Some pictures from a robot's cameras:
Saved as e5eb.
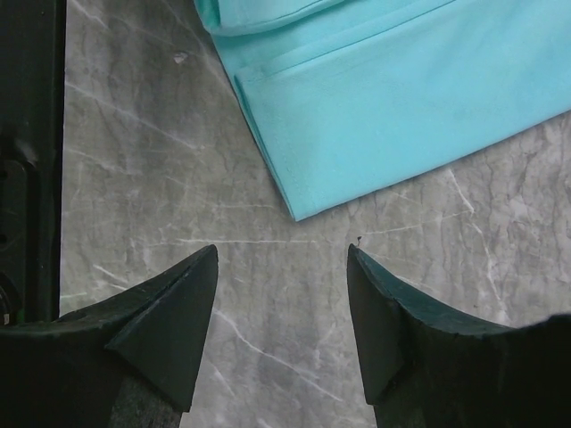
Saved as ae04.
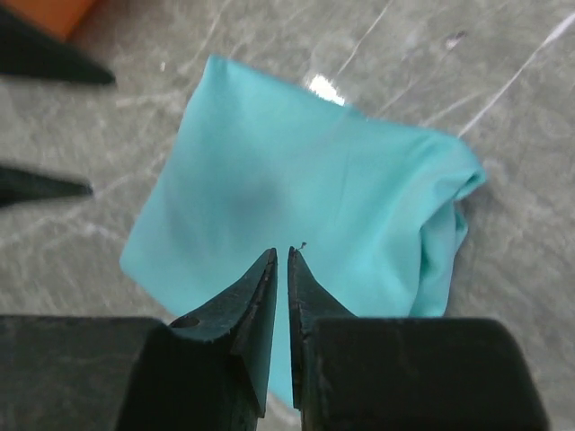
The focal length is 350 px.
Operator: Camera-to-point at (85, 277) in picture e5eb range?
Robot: ~0.230m
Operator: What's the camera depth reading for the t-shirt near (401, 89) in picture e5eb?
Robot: ~0.215m
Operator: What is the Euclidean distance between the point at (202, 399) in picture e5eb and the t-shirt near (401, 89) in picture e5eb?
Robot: ~0.241m
